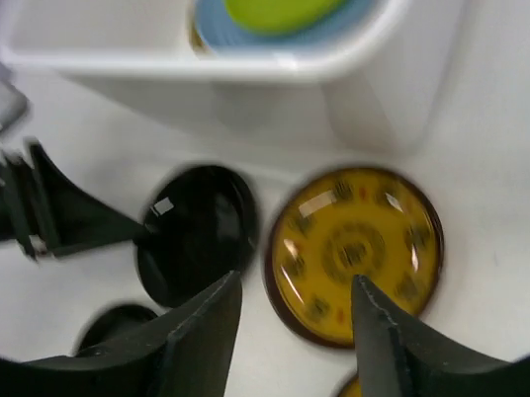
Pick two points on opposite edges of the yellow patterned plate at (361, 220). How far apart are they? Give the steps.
Physical size ≈ 15.1 cm
Opposite edges: (269, 295), (435, 212)
Size in the image = √((435 − 269)² + (295 − 212)²) = 186 px
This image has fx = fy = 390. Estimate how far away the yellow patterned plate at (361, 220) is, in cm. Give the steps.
Depth = focal length × physical size ÷ size in the image = 390 × 15.1 ÷ 186 = 31.7 cm
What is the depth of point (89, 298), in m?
0.455
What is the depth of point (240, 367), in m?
0.345
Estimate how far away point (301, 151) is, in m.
0.362
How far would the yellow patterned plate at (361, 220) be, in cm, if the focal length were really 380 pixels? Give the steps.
Depth = focal length × physical size ÷ size in the image = 380 × 15.1 ÷ 186 = 30.8 cm
